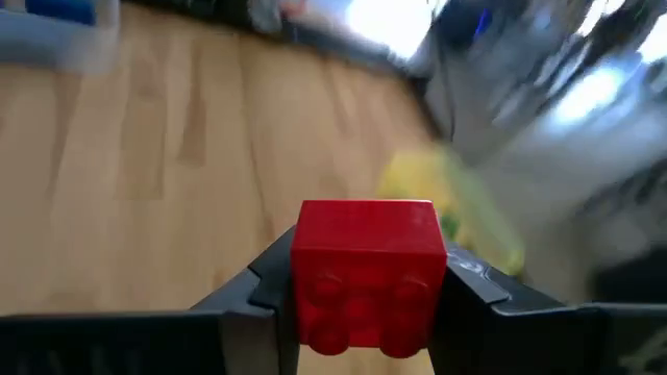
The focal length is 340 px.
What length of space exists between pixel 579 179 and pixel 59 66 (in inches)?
145.50

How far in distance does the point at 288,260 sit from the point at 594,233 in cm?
322.6

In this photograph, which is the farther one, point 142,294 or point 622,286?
point 622,286

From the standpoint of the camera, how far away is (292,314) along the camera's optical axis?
0.251 ft

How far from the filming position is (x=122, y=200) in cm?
31.7

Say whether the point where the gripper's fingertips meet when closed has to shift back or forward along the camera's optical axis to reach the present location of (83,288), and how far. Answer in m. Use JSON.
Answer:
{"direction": "forward", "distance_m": 0.155}

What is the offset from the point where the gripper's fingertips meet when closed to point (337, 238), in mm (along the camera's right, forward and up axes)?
(-9, -36, 7)

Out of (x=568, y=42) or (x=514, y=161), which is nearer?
(x=514, y=161)

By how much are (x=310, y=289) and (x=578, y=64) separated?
392.0 cm

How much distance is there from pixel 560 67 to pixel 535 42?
33.2 cm

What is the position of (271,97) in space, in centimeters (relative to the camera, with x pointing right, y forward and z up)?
(-8.9, 50.0, 13.0)

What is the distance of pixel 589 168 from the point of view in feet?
10.81

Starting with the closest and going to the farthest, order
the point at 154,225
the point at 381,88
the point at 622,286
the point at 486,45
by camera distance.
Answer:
the point at 154,225, the point at 381,88, the point at 622,286, the point at 486,45

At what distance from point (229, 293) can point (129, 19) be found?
0.54 metres

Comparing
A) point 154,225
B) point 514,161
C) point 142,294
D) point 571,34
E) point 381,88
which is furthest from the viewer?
point 571,34

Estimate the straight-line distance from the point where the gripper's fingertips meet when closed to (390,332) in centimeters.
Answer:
3.5

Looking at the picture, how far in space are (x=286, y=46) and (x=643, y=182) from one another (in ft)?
11.14

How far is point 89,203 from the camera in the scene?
302 mm

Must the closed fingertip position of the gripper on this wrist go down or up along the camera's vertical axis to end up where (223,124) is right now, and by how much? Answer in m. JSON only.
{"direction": "up", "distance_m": 0.096}

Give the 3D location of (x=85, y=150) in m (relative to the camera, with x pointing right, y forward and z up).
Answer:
(-0.241, 0.330, 0.034)

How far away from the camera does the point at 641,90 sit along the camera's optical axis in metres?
3.19

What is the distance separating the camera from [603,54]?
297.0 cm

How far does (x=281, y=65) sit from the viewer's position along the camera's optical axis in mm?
560

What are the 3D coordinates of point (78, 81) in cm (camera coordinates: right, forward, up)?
(-27.9, 37.0, 11.4)

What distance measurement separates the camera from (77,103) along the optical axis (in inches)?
13.96

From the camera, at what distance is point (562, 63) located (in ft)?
10.26
